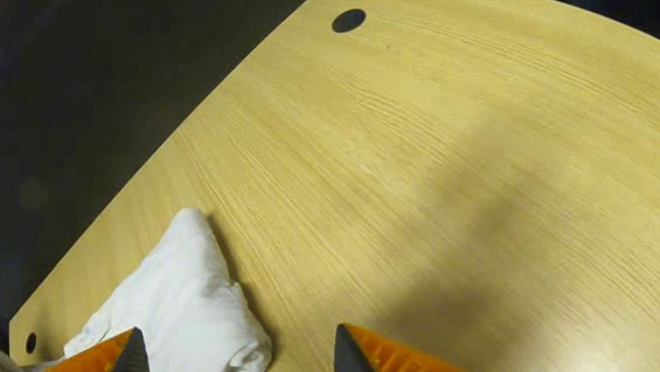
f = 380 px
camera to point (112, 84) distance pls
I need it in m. Relative to the camera, point (112, 84) sits at a depth of 0.411 meters.
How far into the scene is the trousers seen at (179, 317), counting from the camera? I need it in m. The trousers seen at (179, 317) lies at roughly 0.308 meters from the camera.
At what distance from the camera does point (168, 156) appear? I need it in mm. Point (168, 156) is at a depth of 496 millimeters.
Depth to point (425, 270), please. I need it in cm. Looking through the camera, point (425, 270) is about 25.9 centimeters away.
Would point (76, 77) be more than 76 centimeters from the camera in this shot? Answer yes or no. no
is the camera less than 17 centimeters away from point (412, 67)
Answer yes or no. no
